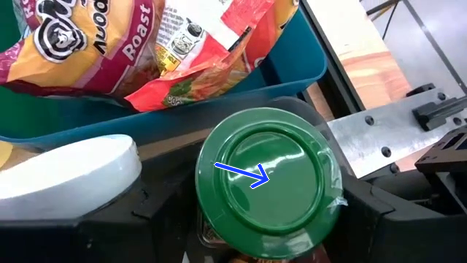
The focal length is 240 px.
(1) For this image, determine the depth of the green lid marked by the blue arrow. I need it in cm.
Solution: 7.3
